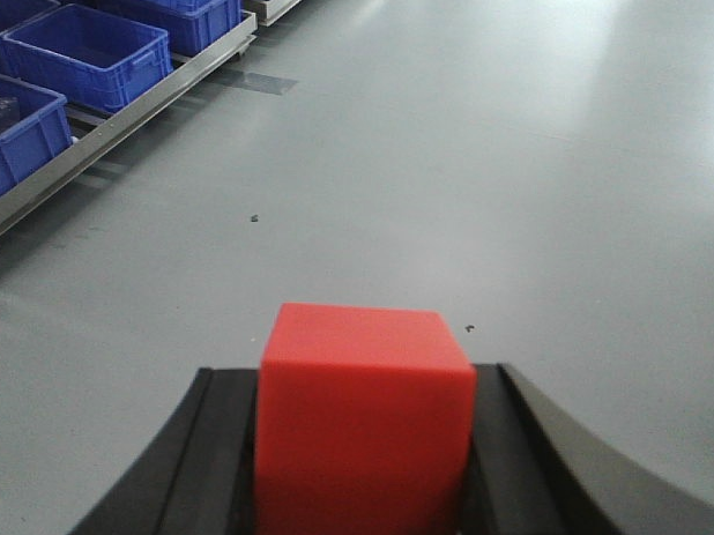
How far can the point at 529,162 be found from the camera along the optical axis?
5.971 feet

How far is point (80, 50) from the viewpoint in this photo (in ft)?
6.707

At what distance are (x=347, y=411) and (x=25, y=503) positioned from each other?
1294 millimetres

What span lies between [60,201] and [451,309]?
1.314 metres

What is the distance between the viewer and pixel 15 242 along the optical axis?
1730 mm

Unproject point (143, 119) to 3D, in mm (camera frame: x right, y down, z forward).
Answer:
(-729, -507, 1933)

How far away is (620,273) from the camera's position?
146.5cm

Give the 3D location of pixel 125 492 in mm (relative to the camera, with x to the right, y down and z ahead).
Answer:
(-35, 34, 87)

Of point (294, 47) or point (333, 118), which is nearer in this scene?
point (333, 118)

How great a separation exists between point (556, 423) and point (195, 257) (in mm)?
1597

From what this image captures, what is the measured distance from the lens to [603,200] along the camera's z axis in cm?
166.3

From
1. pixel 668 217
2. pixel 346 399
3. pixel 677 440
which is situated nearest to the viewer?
pixel 346 399

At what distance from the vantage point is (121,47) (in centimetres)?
200.0

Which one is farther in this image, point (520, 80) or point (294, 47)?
point (294, 47)

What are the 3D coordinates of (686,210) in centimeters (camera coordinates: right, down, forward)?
(91.8, -15.9, 160.5)

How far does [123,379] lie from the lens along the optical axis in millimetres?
1325

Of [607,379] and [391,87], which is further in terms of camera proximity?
[391,87]

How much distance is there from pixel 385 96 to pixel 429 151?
41.1 cm

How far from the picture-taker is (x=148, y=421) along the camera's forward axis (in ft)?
4.089

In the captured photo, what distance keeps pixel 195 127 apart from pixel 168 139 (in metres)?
0.114

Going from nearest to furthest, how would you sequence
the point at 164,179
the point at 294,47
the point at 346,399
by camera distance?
the point at 346,399 → the point at 164,179 → the point at 294,47

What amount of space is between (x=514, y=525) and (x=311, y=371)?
39 mm

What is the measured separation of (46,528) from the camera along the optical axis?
1093mm
